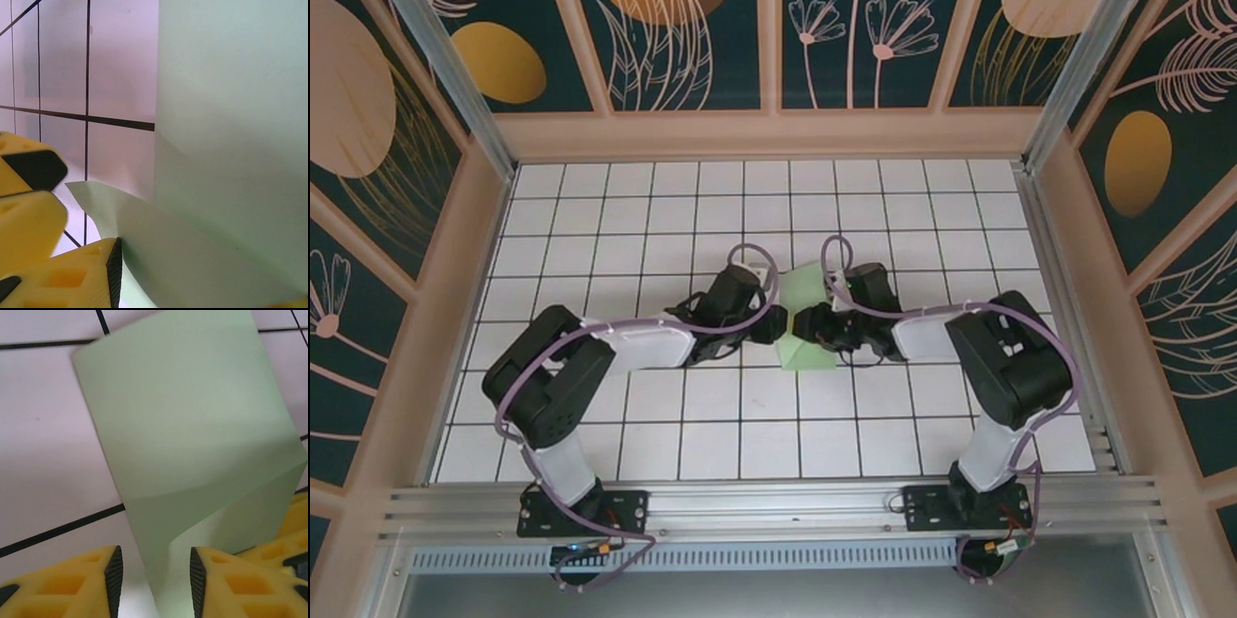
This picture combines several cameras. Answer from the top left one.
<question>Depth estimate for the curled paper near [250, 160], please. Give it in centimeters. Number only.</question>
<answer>8.6</answer>
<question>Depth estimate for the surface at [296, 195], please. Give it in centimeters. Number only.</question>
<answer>7.6</answer>
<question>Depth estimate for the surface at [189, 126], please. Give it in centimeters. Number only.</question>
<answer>10.5</answer>
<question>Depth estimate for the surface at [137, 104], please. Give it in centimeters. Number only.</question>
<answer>13.0</answer>
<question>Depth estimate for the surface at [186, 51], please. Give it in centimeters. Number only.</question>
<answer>10.3</answer>
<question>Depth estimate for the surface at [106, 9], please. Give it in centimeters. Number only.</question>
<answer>14.5</answer>
